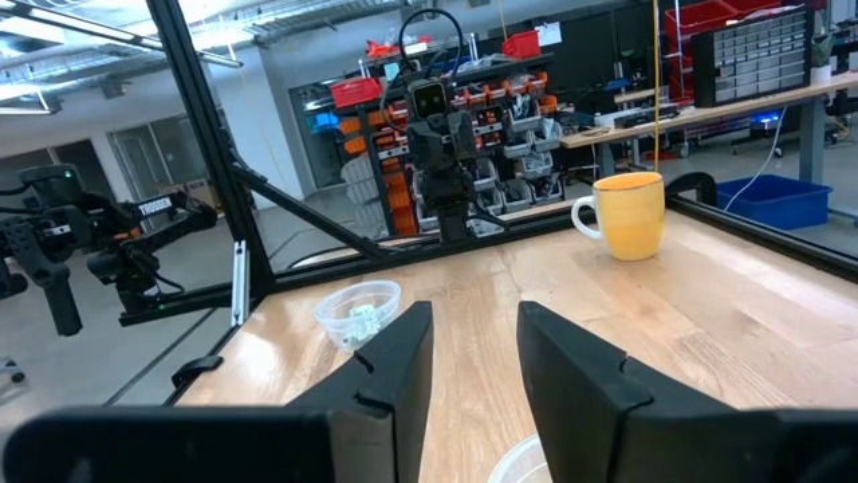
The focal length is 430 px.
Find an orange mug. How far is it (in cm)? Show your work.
Position in the image: (626, 200)
Opposite edges: (618, 176), (618, 258)
Apparent size = 258 - 176 = 82 px
Actual size ≈ 11.0 cm
Depth = focal length × actual size / apparent size = 430 × 11.0 / 82 = 57.7 cm
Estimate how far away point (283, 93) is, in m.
5.14
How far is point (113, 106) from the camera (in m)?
4.84
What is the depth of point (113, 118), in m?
4.86
